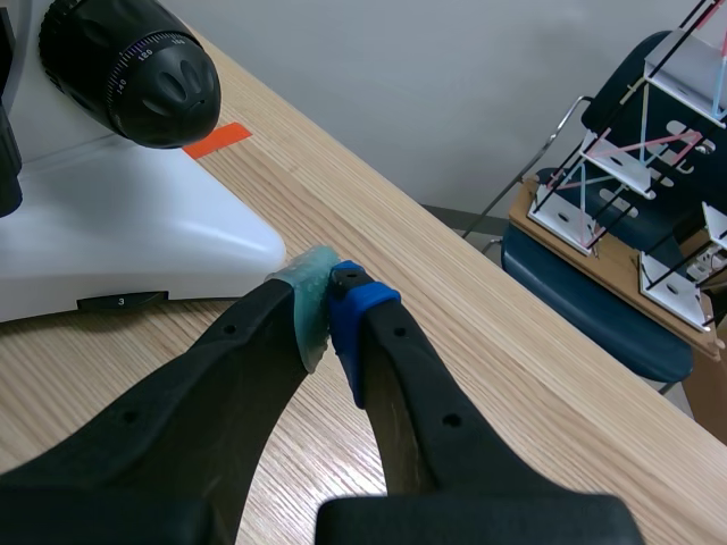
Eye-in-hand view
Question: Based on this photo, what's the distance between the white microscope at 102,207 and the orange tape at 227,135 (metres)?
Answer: Approx. 0.175 metres.

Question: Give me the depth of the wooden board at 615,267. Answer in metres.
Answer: Approx. 0.945 metres.

